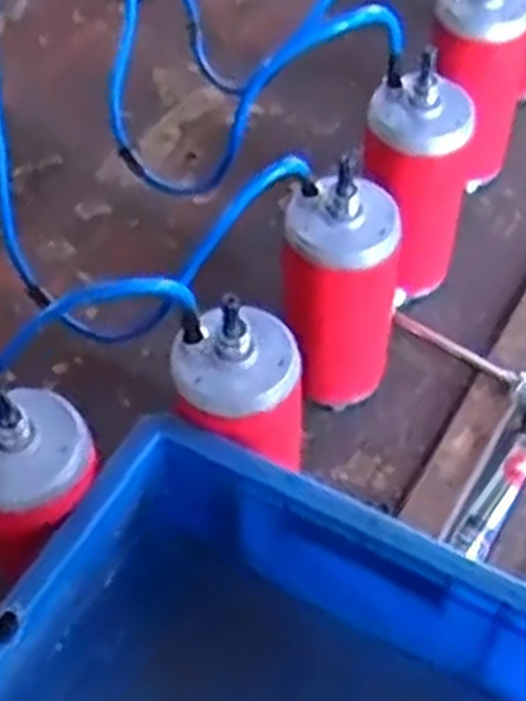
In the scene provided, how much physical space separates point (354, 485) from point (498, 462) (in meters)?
0.87

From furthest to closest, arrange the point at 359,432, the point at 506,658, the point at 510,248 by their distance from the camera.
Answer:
the point at 510,248 → the point at 359,432 → the point at 506,658

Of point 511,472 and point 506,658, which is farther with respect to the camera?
point 511,472

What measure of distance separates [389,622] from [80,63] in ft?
2.15

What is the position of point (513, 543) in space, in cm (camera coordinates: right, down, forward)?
(17.4, 13.4, 71.9)

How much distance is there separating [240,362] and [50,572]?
156mm

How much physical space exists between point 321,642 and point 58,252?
0.42 m

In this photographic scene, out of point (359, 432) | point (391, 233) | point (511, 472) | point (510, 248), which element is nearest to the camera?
point (391, 233)

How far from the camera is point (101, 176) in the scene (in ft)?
3.04

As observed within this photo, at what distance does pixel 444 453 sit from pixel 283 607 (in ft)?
0.61

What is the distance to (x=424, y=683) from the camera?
2.040 feet

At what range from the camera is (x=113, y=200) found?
0.91 meters

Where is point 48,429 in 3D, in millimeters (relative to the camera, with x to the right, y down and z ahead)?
(-117, 43, 578)

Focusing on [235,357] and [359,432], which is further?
[359,432]

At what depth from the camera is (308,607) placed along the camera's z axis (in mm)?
647

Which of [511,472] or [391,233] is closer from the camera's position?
[391,233]

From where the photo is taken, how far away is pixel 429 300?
84.6 centimetres

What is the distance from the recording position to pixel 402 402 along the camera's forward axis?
78.3 cm

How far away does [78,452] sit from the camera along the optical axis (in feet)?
1.89

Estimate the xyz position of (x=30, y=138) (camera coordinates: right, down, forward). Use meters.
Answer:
(-0.210, -0.192, 0.967)

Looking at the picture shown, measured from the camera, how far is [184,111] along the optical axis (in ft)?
3.19

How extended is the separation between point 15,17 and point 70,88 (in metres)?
0.13

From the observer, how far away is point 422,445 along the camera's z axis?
0.76 metres
